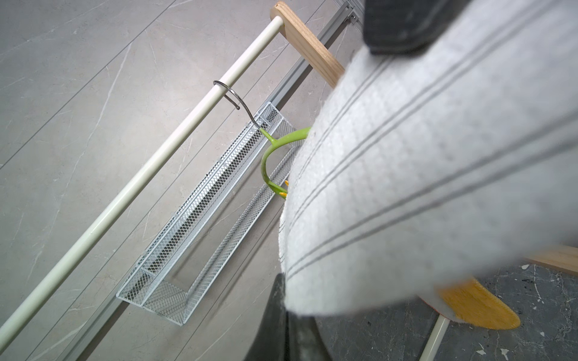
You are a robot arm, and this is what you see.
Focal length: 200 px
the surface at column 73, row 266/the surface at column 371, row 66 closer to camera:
the surface at column 371, row 66
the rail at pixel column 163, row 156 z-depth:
20.7 centimetres
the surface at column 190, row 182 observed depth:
50.5 centimetres
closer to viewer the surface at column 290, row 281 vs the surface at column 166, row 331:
the surface at column 290, row 281
